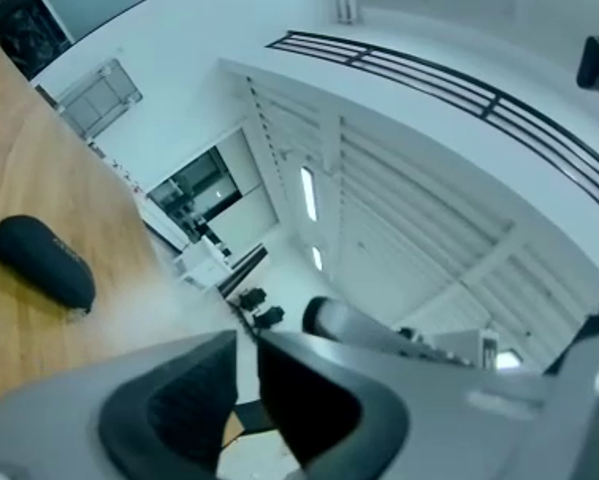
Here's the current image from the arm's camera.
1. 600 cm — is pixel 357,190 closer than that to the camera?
yes
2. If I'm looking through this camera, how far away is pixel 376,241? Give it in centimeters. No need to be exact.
About 312 cm.
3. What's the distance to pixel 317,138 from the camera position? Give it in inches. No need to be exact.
About 105 in.
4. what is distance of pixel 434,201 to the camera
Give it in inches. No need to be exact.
Around 79 in.
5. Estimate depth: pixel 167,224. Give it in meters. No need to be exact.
Somewhere near 3.47 m.
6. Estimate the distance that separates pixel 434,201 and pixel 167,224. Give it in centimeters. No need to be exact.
I'd say 361 cm.
